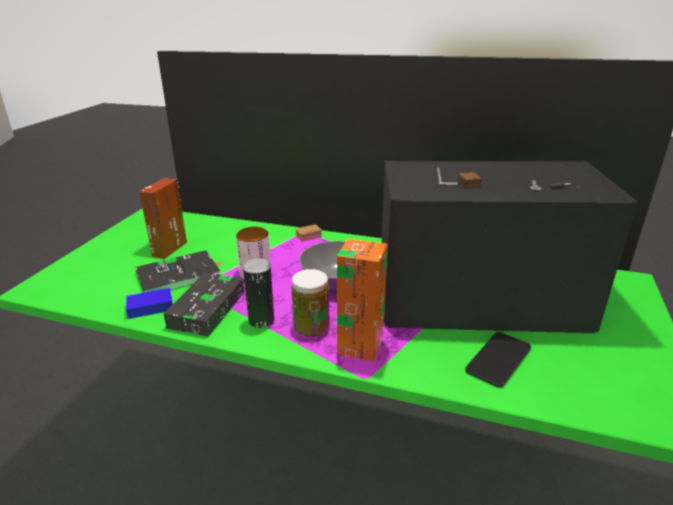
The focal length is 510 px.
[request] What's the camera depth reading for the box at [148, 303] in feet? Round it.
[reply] 3
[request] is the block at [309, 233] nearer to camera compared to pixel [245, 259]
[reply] no
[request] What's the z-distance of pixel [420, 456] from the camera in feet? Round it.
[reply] 5
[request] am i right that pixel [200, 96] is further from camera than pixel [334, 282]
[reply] yes
